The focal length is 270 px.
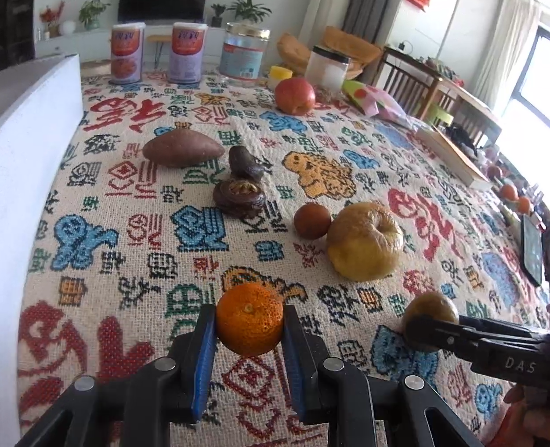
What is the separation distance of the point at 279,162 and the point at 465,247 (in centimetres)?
28.2

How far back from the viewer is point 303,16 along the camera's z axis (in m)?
2.314

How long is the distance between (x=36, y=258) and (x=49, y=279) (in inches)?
1.04

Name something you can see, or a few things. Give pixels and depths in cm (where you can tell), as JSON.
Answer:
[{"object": "patterned cloth", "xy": [145, 233], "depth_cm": 19.6}, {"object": "reddish-brown sweet potato", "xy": [183, 151], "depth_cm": 24.3}, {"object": "white-lidded jar", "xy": [327, 71], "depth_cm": 50.1}, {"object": "red apple", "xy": [294, 95], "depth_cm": 39.7}, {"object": "small orange tangerine", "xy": [250, 319], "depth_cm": 9.3}, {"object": "larger clear canister", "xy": [245, 57]}]

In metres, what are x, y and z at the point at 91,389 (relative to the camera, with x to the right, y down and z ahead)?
(-0.050, 0.046, 0.052)

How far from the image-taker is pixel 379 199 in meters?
0.322

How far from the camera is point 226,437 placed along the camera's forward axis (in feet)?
0.376

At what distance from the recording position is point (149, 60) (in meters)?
2.112

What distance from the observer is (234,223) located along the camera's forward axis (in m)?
0.229

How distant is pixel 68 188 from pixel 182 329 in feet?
0.592

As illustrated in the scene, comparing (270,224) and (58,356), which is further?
(270,224)

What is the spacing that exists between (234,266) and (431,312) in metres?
0.154

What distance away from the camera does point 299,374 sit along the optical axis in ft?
0.235

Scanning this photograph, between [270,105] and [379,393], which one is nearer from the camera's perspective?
[379,393]

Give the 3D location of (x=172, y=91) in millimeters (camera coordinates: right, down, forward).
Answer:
(-170, -232, 407)

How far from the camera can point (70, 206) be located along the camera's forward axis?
0.191 metres

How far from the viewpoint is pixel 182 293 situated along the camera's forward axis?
0.562 feet

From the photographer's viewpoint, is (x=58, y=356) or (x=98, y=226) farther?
(x=98, y=226)
